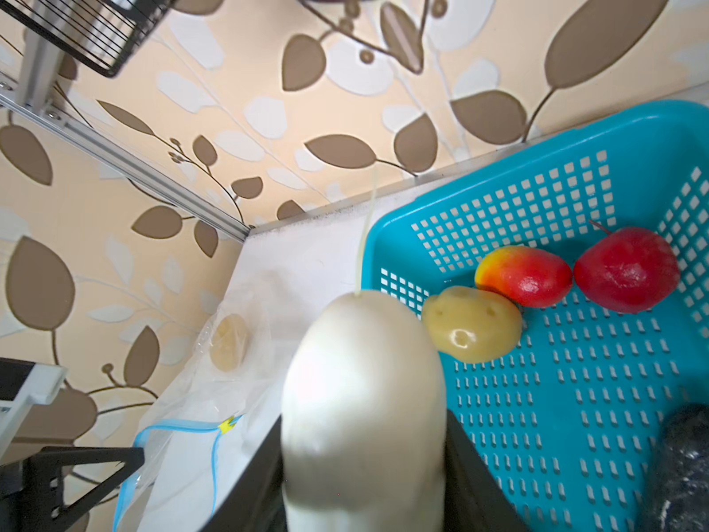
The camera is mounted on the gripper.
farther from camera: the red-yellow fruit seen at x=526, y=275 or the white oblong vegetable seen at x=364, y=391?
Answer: the red-yellow fruit
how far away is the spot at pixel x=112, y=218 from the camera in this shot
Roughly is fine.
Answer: approx. 621 mm
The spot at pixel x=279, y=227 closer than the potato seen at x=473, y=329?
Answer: no
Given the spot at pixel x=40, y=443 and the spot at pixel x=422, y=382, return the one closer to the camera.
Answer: the spot at pixel x=422, y=382
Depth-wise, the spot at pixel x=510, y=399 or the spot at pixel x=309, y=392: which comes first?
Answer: the spot at pixel x=309, y=392
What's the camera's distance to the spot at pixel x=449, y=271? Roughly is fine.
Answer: approx. 342 mm
